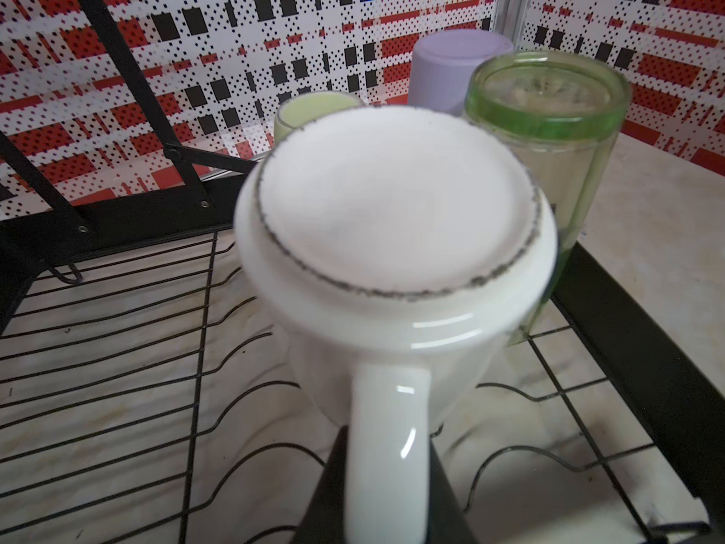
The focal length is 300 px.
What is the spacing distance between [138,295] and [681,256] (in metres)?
0.480

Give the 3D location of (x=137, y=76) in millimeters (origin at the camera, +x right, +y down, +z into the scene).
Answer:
(-141, -115, 200)

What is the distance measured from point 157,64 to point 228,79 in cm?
7.3

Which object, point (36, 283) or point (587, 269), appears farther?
point (36, 283)

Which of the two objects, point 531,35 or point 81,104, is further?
point 531,35

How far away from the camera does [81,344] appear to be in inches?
9.37

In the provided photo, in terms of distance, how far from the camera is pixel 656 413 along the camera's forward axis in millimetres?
155

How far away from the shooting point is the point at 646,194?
32.1 centimetres

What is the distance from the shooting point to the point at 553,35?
47.0 cm

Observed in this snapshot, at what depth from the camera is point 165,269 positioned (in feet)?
0.918

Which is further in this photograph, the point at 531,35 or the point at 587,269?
the point at 531,35

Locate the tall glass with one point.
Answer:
(548,107)

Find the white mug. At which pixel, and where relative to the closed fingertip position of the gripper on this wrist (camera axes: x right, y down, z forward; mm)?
[392, 207], offset (1, -63, -26)

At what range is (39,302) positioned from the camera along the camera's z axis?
0.877ft

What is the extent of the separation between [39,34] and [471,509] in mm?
508

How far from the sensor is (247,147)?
0.461 meters

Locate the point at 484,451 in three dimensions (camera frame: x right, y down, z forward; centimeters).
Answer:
(7.3, 9.9, 17.8)

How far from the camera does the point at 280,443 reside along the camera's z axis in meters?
0.186
